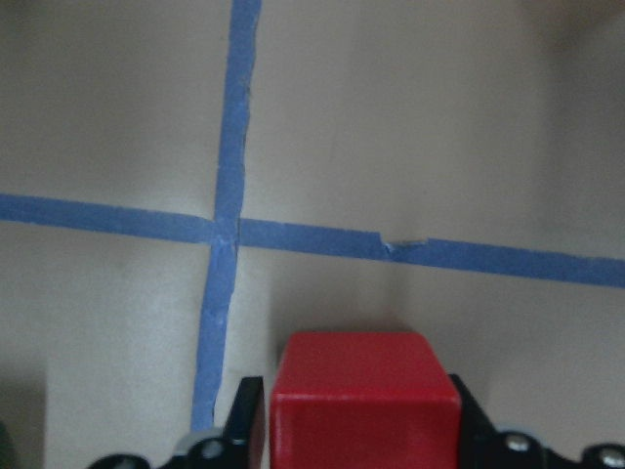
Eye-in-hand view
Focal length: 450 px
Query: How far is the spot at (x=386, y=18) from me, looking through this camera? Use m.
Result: 0.152
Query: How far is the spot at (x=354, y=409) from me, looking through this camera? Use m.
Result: 0.120
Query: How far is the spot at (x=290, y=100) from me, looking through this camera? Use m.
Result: 0.156
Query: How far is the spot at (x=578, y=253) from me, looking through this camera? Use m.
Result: 0.157
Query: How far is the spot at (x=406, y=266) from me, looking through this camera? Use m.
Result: 0.160
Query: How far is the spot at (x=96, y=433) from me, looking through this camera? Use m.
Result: 0.172
